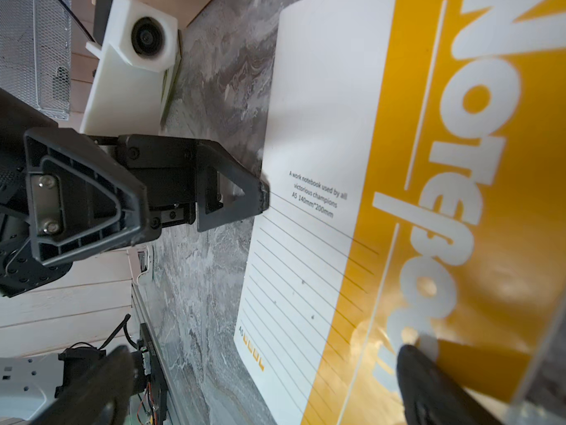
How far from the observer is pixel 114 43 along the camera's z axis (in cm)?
14.9

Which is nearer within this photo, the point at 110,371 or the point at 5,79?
the point at 110,371

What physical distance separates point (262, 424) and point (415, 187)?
174mm

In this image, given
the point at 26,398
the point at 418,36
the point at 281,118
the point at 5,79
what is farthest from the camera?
the point at 5,79

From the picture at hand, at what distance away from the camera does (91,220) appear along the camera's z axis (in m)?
0.14

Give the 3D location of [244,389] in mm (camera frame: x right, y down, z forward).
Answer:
(-30, 122, 208)

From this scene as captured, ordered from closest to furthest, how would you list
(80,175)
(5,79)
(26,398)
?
1. (80,175)
2. (26,398)
3. (5,79)

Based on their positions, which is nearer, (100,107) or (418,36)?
(418,36)

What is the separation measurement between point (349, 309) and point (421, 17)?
10.7 centimetres

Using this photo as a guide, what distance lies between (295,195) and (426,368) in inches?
3.65

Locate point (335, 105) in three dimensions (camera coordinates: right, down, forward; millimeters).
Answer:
(24, -46, 127)

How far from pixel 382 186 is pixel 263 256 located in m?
0.10

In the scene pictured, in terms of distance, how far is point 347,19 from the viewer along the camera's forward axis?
120mm

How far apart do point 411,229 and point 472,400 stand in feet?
0.15

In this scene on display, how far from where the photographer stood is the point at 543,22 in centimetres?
7.1

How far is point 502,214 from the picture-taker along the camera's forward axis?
0.08 metres

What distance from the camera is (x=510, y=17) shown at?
0.248ft

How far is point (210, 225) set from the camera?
192 millimetres

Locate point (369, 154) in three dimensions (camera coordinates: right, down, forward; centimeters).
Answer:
(3.4, -2.2, 11.3)

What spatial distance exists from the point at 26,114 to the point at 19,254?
0.11 meters

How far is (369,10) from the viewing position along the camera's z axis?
11.1cm

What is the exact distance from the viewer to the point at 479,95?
8.2 centimetres

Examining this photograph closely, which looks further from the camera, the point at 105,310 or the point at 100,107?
the point at 105,310
